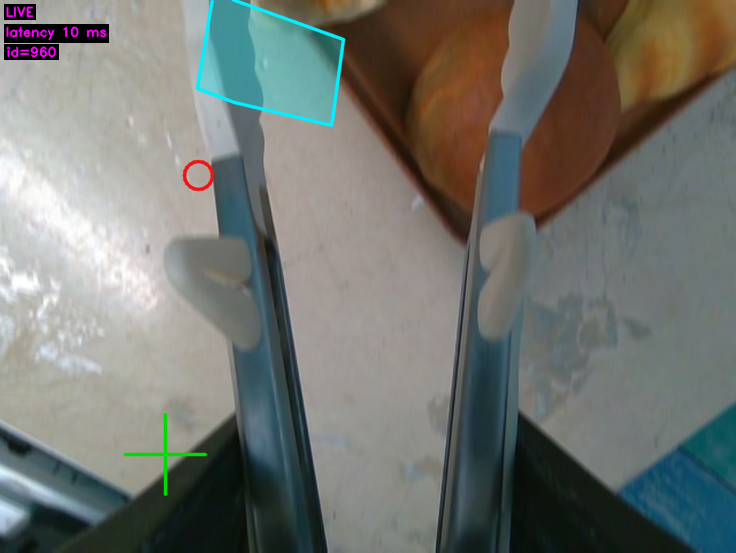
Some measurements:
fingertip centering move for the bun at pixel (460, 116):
right by 33 millimeters / up by 46 millimeters
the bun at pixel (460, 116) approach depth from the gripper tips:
117 millimeters
